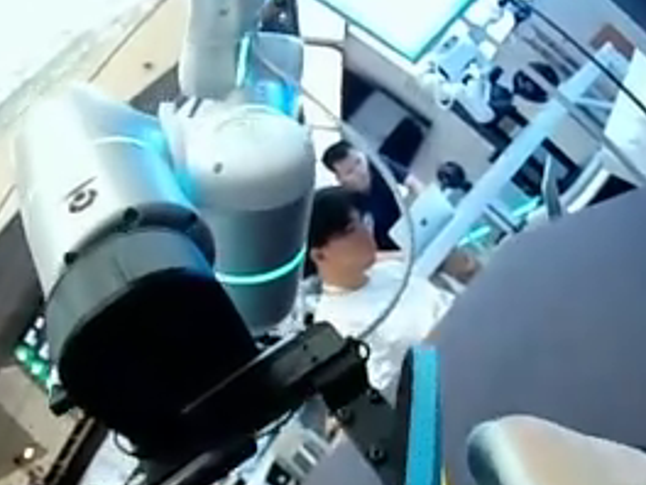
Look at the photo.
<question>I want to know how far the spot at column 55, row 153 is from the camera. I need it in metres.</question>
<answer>0.28 meters</answer>
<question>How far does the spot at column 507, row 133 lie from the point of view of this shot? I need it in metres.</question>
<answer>3.01 meters</answer>
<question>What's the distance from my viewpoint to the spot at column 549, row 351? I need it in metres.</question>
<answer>0.41 meters</answer>
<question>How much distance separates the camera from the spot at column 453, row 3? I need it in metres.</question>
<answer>1.27 meters</answer>
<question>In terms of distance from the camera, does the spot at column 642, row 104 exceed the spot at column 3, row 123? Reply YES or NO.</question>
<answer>NO</answer>
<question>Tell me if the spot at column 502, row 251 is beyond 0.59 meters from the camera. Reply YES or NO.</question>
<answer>YES</answer>
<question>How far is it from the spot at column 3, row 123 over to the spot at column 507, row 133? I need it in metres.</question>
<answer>4.71 meters</answer>
